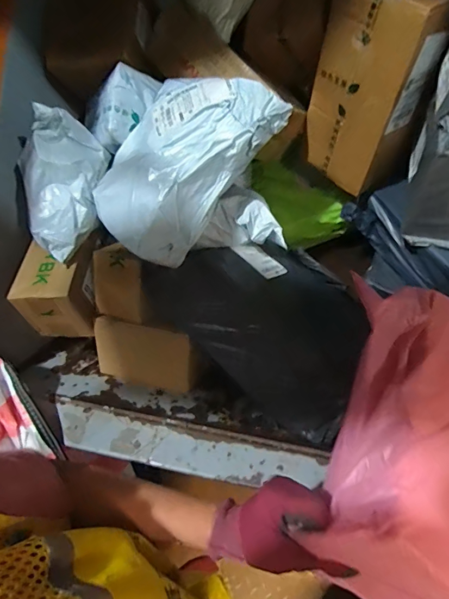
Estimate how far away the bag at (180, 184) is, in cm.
58.4
